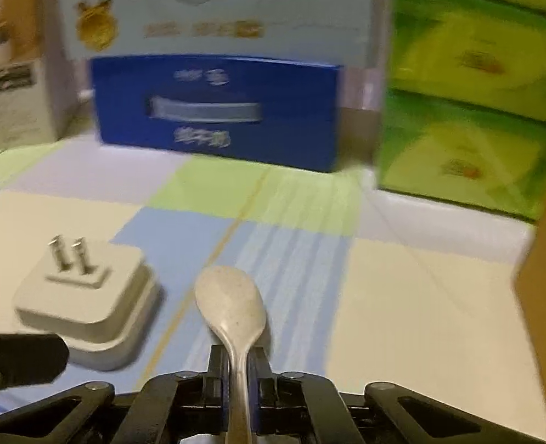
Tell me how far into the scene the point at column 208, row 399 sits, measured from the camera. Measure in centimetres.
The estimated depth of the point at column 208, row 399 from the camera is 9.0 centimetres.

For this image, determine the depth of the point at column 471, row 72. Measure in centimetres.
From the viewpoint of this photo, the point at column 471, row 72 is 25.1 centimetres away.

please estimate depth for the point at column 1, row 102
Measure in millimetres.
The point at column 1, row 102 lies at roughly 339 millimetres from the camera.

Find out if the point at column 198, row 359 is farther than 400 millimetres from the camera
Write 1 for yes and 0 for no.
0

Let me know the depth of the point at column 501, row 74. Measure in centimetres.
The point at column 501, row 74 lies at roughly 24.4 centimetres from the camera.

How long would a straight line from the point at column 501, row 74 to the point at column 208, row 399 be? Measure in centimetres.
The distance separating the point at column 501, row 74 and the point at column 208, row 399 is roughly 27.7 centimetres.

